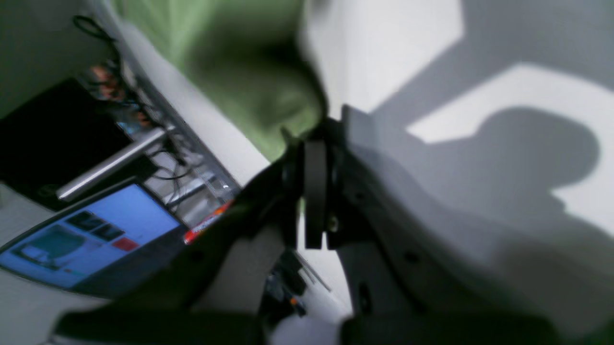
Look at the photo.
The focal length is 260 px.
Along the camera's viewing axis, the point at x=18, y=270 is 66.4 cm out.
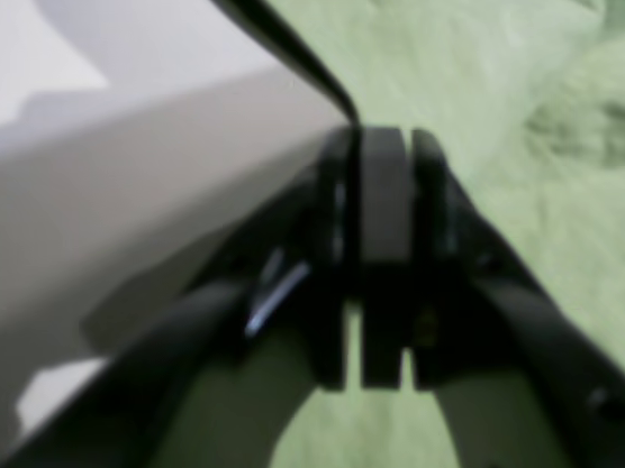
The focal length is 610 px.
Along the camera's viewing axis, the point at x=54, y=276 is 20.3 cm out.
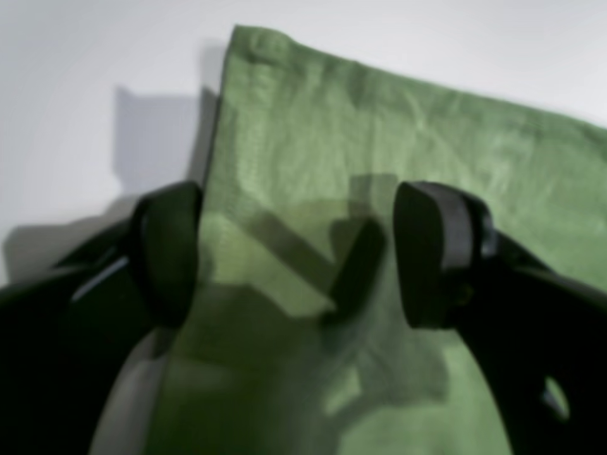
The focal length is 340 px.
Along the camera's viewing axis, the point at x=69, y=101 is 11.5 cm out.
